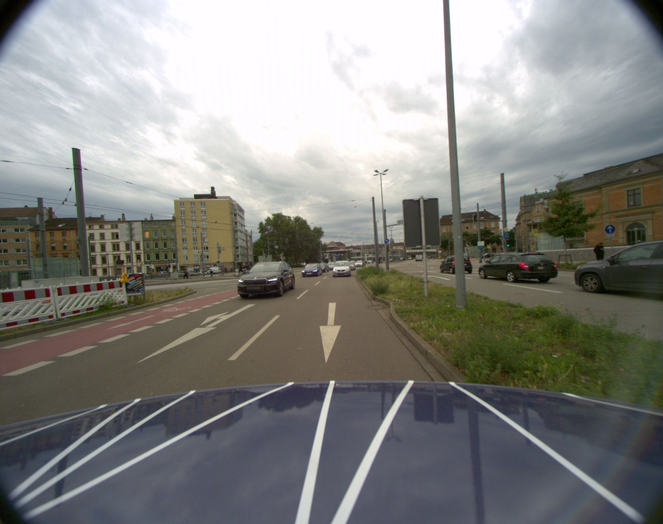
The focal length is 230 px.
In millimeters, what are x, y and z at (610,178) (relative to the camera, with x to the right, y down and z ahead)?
(43300, -13341, 36264)

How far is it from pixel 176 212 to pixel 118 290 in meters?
74.2

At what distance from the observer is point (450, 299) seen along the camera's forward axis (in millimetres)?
7826

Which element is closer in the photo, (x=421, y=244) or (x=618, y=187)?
(x=421, y=244)

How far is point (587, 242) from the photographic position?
38.3 m

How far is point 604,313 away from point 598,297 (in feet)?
7.70

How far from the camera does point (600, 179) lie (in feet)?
123

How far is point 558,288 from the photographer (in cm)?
1008

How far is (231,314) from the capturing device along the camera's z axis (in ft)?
24.7

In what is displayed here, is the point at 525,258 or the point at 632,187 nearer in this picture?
the point at 525,258

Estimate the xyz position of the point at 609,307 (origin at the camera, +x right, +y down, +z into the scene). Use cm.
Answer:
(755, 117, 634)

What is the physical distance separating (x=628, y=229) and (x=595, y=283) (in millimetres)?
50059

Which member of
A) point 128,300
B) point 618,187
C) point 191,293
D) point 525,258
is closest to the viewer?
point 128,300

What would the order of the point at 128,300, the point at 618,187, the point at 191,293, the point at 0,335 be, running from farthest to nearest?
the point at 618,187
the point at 191,293
the point at 128,300
the point at 0,335

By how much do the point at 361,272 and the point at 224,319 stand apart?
51.9 feet

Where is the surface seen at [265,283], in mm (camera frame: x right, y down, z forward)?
(-2762, 780, 9527)

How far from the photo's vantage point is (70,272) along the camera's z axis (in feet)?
110

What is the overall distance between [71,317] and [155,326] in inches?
117

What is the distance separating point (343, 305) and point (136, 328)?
20.5 feet

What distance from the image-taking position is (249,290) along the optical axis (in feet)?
31.7

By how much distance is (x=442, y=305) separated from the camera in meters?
6.96

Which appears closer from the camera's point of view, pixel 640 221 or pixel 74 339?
pixel 74 339

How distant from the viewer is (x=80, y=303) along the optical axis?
27.6 feet
